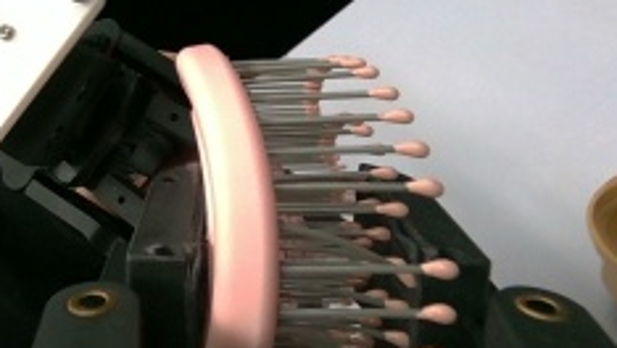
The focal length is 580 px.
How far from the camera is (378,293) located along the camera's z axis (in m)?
0.089

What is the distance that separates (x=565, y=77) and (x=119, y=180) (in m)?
0.321

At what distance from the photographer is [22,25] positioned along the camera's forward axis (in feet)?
0.470

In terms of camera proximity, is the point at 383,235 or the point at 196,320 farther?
the point at 383,235

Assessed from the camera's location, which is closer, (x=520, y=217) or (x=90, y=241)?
(x=90, y=241)

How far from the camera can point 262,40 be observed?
1.223 m

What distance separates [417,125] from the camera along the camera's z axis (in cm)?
44.5

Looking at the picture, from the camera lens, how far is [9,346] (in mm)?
280

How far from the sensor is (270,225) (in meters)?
0.077

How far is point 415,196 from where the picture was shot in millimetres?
102

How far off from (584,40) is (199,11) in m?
0.851

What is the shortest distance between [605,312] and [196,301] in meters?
0.288

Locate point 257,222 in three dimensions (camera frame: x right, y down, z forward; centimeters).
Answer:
(-0.7, 0.6, 7.7)

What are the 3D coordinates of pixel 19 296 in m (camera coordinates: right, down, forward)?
(-0.151, 0.065, 0.283)

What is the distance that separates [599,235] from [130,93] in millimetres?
198

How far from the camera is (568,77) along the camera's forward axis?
407 mm

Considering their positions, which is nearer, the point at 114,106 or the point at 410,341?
the point at 410,341

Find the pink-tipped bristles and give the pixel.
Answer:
(349, 243)
